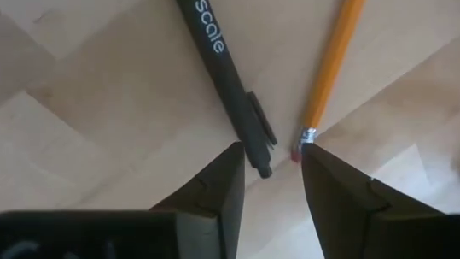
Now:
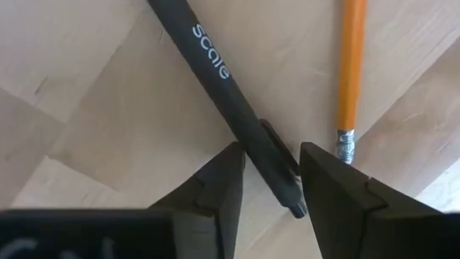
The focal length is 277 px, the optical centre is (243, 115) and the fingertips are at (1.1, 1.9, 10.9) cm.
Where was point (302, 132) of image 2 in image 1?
[275, 120]
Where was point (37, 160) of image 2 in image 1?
[13, 92]
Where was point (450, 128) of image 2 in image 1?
[378, 143]
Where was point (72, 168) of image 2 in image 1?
[47, 109]
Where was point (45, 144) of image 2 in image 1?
[28, 78]
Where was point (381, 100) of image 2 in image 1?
[339, 111]
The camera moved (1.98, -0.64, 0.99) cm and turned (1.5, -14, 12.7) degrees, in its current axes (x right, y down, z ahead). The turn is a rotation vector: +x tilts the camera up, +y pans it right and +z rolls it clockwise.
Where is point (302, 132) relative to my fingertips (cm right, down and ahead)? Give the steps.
Same point in image 1: (275, 120)
Lens distortion: small
Corrected for the turn = (275, 120) rotated by (-1.5, 14, -12.7) degrees = (348, 112)
Shift in x = 348 − 302 = 46 px
Pixels from centre = 348 − 243 = 105 px
Depth = (focal length × move right − pixels from centre × move ahead) / shift = (277 × 1.98 − 105 × 0.99) / 46 = (548.46 − 103.95) / 46 = 444.51 / 46 = 9.7 cm
Right of the camera = (x − centre x) × depth / focal length = (302 − 243) × 9.7 / 277 = 2.1 cm
Down from the camera = (y − centre y) × depth / focal length = (132 − 115) × 9.7 / 277 = 0.6 cm
Offset = (right, down, depth) − fingertips = (2.1, 0.6, 9.7) − (1.1, 1.9, 10.9) = (1.0, -1.3, -1.2) cm
Between the fingers? maybe
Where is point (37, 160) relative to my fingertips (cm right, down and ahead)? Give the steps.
Same point in image 1: (13, 92)
Lens distortion: small
Corrected for the turn = (13, 92) rotated by (-1.5, 14, -12.7) degrees = (110, 139)
Shift in x = 110 − 37 = 73 px
Pixels from centre = 110 − 243 = -133 px
Depth = (focal length × move right − pixels from centre × move ahead) / shift = (277 × 1.98 − (-133) × 0.99) / 73 = (548.46 − (-131.67)) / 73 = 680.13 / 73 = 9.3 cm
Right of the camera = (x − centre x) × depth / focal length = (37 − 243) × 9.3 / 277 = -6.9 cm
Down from the camera = (y − centre y) × depth / focal length = (160 − 115) × 9.3 / 277 = 1.5 cm
Offset = (right, down, depth) − fingertips = (-6.9, 1.5, 9.3) − (1.1, 1.9, 10.9) = (-8.0, -0.4, -1.6) cm
Between the fingers? no
